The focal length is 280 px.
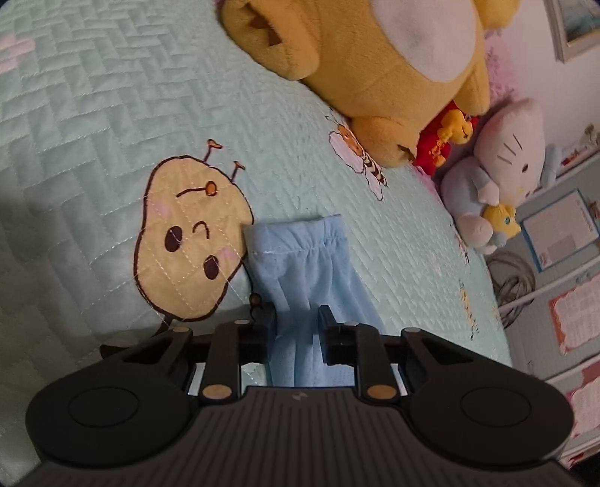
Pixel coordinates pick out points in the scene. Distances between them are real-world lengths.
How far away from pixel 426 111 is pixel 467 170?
55.0 cm

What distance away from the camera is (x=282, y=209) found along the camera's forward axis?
201mm

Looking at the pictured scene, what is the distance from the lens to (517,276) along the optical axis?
62.06 inches

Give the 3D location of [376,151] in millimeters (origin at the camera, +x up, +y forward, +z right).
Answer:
(152, 426, 121)

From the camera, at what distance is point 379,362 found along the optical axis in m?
0.069

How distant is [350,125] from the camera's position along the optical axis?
0.428 metres

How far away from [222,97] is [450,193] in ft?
2.874

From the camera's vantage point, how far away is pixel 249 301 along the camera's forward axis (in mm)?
150

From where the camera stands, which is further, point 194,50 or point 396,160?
point 396,160

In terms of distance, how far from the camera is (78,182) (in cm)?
9.8

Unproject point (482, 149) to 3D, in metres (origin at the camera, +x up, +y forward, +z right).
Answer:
(0.313, 0.737, 0.592)

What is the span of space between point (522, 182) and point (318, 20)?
0.888 meters

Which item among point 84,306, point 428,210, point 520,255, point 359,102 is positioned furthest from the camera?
point 520,255

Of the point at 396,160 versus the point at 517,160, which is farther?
the point at 517,160

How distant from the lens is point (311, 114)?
31.6 centimetres

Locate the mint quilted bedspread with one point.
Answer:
[112, 93]

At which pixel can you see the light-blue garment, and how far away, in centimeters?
(300, 270), 16.7 centimeters

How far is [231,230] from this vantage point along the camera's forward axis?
15.9 centimetres

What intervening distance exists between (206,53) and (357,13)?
18.5cm
